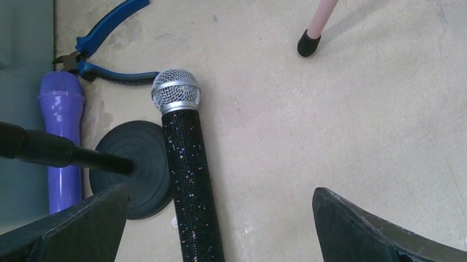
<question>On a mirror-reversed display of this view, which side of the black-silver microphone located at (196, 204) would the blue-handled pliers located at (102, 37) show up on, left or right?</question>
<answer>right</answer>
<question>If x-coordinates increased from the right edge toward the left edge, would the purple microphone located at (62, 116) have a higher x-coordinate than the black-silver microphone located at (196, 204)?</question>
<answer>yes</answer>
